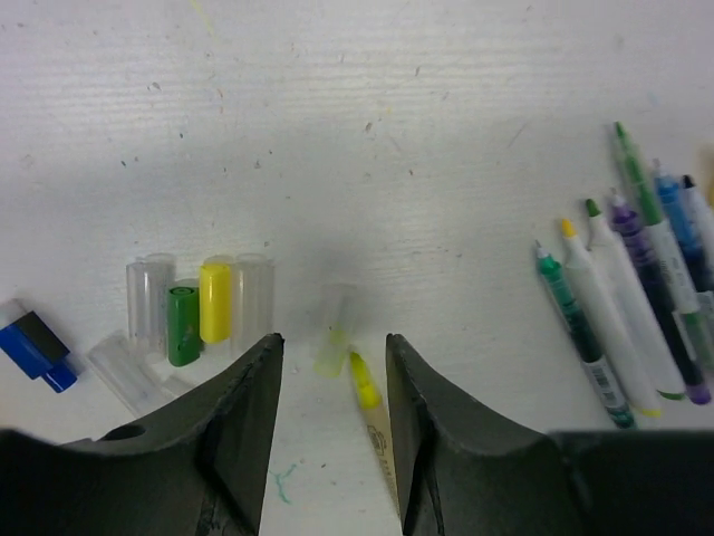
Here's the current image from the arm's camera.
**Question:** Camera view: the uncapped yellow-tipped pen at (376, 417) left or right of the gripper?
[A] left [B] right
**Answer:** [B] right

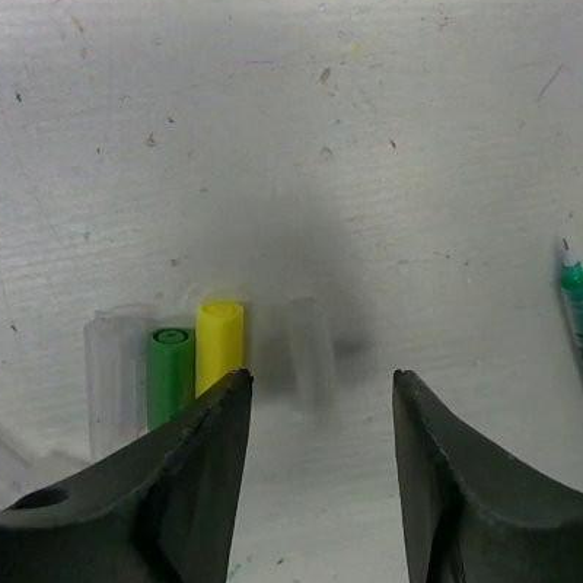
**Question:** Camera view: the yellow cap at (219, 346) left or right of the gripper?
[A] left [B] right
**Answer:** [A] left

